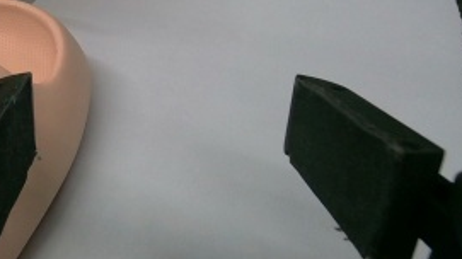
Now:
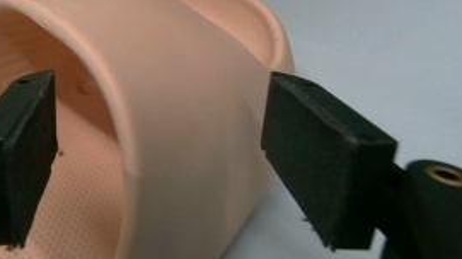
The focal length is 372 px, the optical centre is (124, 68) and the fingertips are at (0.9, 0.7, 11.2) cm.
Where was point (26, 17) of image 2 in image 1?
out of view
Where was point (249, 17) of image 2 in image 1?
[41, 32]
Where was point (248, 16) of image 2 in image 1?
[40, 30]
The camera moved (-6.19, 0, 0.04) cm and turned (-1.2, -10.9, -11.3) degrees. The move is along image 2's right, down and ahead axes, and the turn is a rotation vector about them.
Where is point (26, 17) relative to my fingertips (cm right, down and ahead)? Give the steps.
Match in image 1: out of view, so can't triangulate
Estimated depth ≈ 13.0 cm
Right of the camera = (x − centre x) × depth / focal length = (26 − 124) × 13.0 / 372 = -3.4 cm
Down from the camera = (y − centre y) × depth / focal length = (17 − 68) × 13.0 / 372 = -1.8 cm
From the fingertips = (right, down, depth) − fingertips = (-3.4, -1.8, 13.0) − (0.9, 0.7, 11.2) = (-4.3, -2.5, 1.8) cm
Between the fingers? no
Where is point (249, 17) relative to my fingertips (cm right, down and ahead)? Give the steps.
Match in image 1: (41, 32)
Lens distortion: small
Without the rotation = (41, 32) rotated by (1.2, 10.9, 11.3) degrees = (122, 17)
Shift in x = 122 − 249 = -127 px
Pixels from centre = 122 − 124 = -2 px
Depth = (focal length × move right − pixels from centre × move ahead) / shift = (372 × (-6.19) − (-2) × 0.04) / (-127) = (-2302.68 − (-0.08)) / (-127) = -2302.6 / (-127) = 18.1 cm
Right of the camera = (x − centre x) × depth / focal length = (249 − 124) × 18.1 / 372 = 6.1 cm
Down from the camera = (y − centre y) × depth / focal length = (17 − 68) × 18.1 / 372 = -2.5 cm
From the fingertips = (right, down, depth) − fingertips = (6.1, -2.5, 18.1) − (0.9, 0.7, 11.2) = (5.2, -3.2, 6.9) cm
Between the fingers? no
